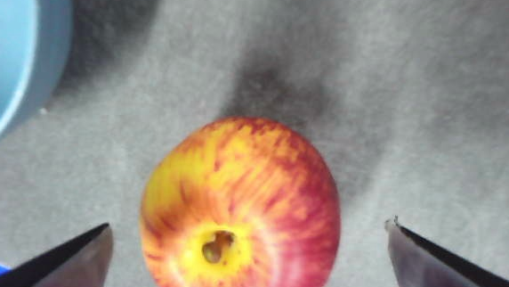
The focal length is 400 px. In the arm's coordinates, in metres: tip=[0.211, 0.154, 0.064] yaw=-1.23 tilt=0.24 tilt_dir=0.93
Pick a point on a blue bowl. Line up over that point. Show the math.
Blue bowl: pixel (19, 2)
Spot straight below the gripper: (255, 234)
Gap right in the image ≈ -0.119 m
Gap up in the image ≈ 0.084 m
Image right, in the arm's axes = (cos(yaw), sin(yaw)) = (cos(-1.23), sin(-1.23)) = (0.334, -0.942)
Image up, in the arm's axes = (-sin(yaw), cos(yaw)) = (0.942, 0.334)
Move = gap right × image right + gap up × image up = -0.119 × (0.334, -0.942) + 0.084 × (0.942, 0.334) = (0.039, 0.140) m
Target = tip + move = (0.211, 0.154) + (0.039, 0.140) = (0.250, 0.294) m
Length of the move = √(0.039² + 0.140²) = 0.145 m
Lined up already (within 0.02 m)? 0.145 ≥ 0.02, so no
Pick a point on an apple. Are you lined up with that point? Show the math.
Apple: pixel (240, 209)
Spot straight below the gripper: (255, 234)
Gap right in the image ≈ -0.003 m
Gap up in the image ≈ 0.013 m
Image right, in the arm's axes = (cos(yaw), sin(yaw)) = (cos(-1.23), sin(-1.23)) = (0.334, -0.942)
Image up, in the arm's axes = (-sin(yaw), cos(yaw)) = (0.942, 0.334)
Move = gap right × image right + gap up × image up = -0.003 × (0.334, -0.942) + 0.013 × (0.942, 0.334) = (0.011, 0.007) m
Target = tip + move = (0.211, 0.154) + (0.011, 0.007) = (0.222, 0.161) m
Length of the move = √(0.011² + 0.007²) = 0.013 m
Lined up (within 0.02 m)? 0.013 < 0.02, so yes
